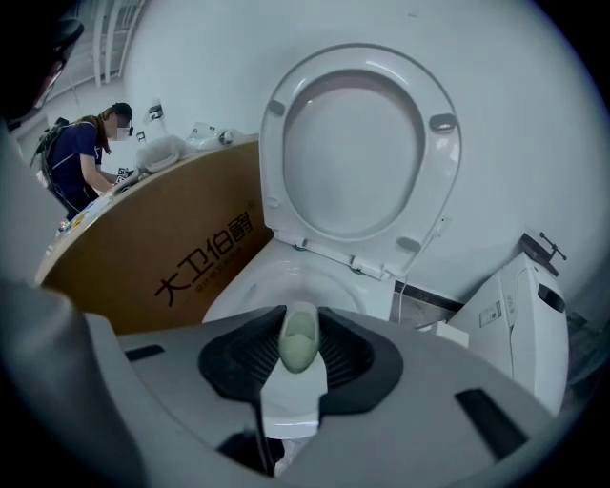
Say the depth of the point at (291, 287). Its depth is about 13.5 in.
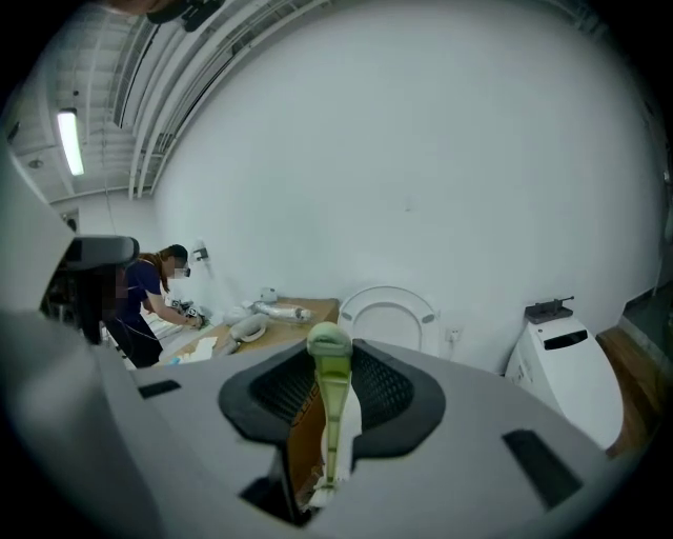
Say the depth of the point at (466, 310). Its depth is about 23.0 in.
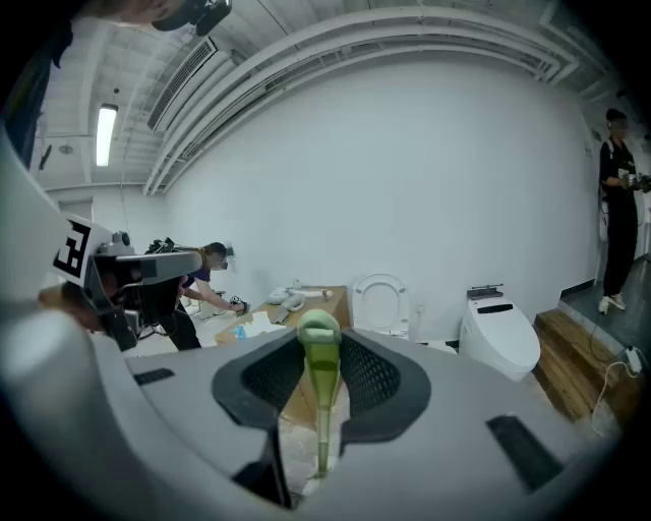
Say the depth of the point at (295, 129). Its depth is about 45.4 in.
